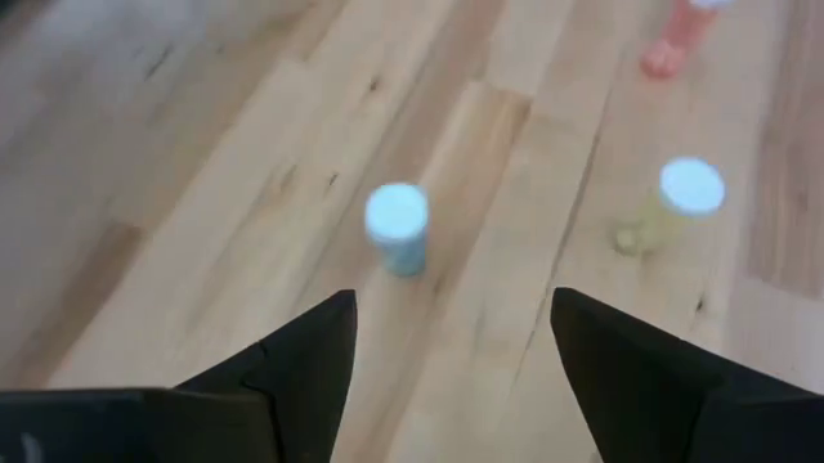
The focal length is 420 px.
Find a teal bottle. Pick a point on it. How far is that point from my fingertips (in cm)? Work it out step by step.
Where the fingertips would meet: at (454, 309), depth ≈ 11.0 cm
Teal bottle: at (395, 228), depth ≈ 17.4 cm
Ahead = object depth - fingertip depth = 17.4 - 11.0 = 6.4 cm
Right of the fingertips ≈ -1.8 cm
Down from the fingertips ≈ -2.2 cm
Distance = √(ahead² + right² + down²) = √(6.4² + (-1.8)² + (-2.2)²) = 7.0 cm
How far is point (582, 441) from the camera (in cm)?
19.7
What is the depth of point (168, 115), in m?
0.279
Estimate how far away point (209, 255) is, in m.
0.240
